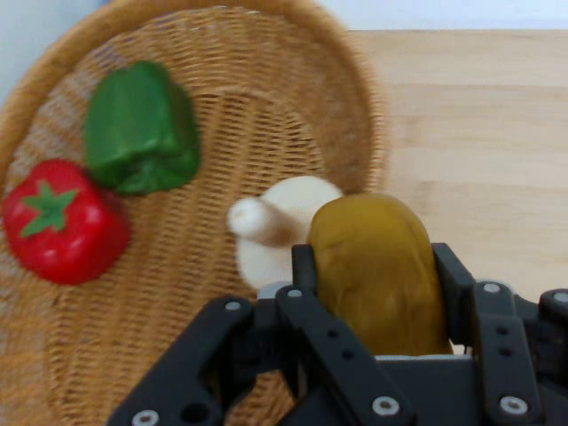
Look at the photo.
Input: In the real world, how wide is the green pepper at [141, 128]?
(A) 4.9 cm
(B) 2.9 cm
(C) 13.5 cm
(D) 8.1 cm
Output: (D)
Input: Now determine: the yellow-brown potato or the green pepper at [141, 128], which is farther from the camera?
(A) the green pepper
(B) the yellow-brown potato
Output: (A)
